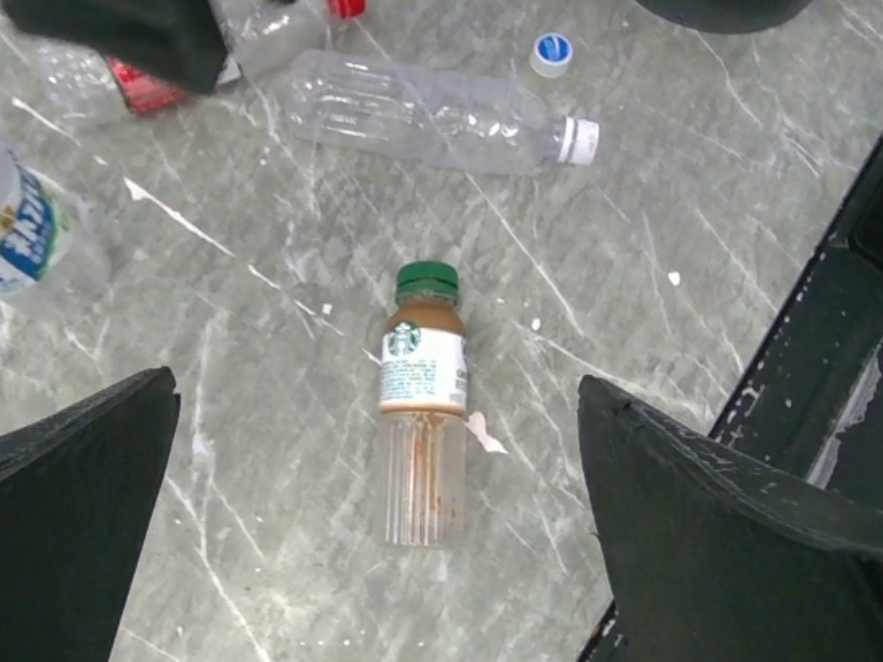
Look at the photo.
[INFO] the round blue-white plastic cap at (x=549, y=60) horizontal side vs hand: Right
[INFO] fingertips to the round blue-white plastic cap at (x=549, y=60) along approach axis: 15.8 in
